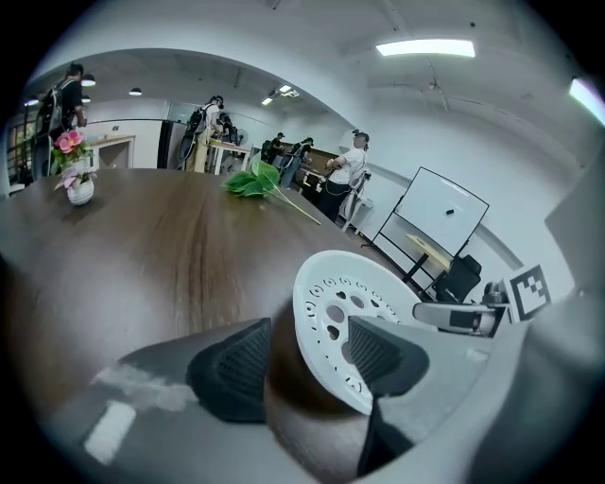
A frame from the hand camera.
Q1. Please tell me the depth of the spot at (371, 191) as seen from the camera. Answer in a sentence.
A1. The spot at (371, 191) is at a depth of 2.68 m.

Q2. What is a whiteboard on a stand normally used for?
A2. It is used for writing or drawing notes that can be wiped off.

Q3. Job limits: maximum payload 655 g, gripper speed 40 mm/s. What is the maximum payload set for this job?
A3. 655 g

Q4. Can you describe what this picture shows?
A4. A gripper is at a white disc with holes over a dark brown table, with a green leafy stem and a small vase of flowers on the table and several people and a whiteboard in the room behind.

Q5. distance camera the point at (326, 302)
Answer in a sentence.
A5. In this image, the depth of the point at (326, 302) is roughly 0.14 m.

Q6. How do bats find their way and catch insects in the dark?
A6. Many bats use echolocation, making high-pitched calls and listening for the echoes.

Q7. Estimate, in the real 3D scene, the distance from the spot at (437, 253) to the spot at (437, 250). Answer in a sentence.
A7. The Euclidean distance from the spot at (437, 253) to the spot at (437, 250) measures 0.47 m.

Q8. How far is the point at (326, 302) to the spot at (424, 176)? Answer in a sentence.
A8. In the real scene, the point at (326, 302) and the spot at (424, 176) are separated by 2.63 m, point to point.

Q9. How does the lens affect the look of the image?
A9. Strong fisheye distortion with dark corners.

